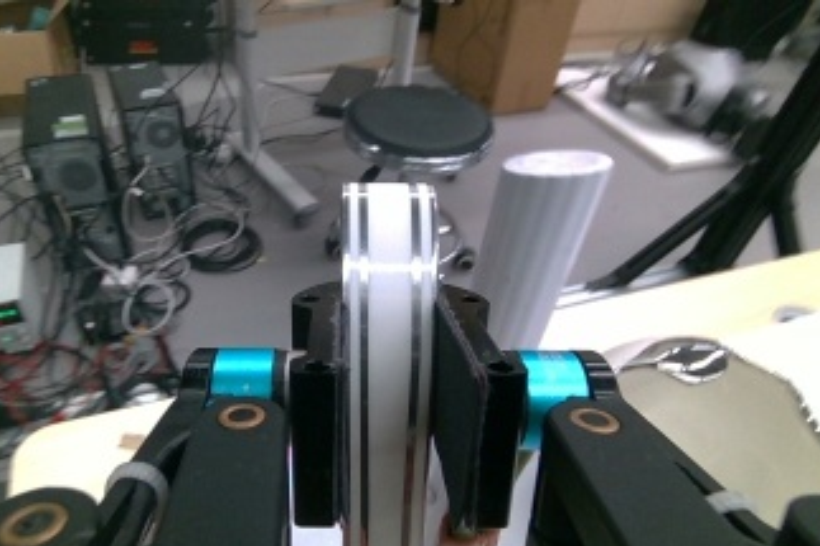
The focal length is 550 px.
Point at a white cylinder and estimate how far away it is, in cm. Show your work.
Location: (552, 184)
Endpoints: (487, 225), (575, 259)
Size in pixels = sqrt((575 - 487)^2 + (259 - 225)^2) = 94 px
Actual size: about 1.9 cm
Depth = focal length * actual size / size in pixels = 550 * 1.9 / 94 = 11.1 cm
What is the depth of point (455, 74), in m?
2.384
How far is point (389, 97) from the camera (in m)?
1.238
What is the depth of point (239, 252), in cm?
151.9
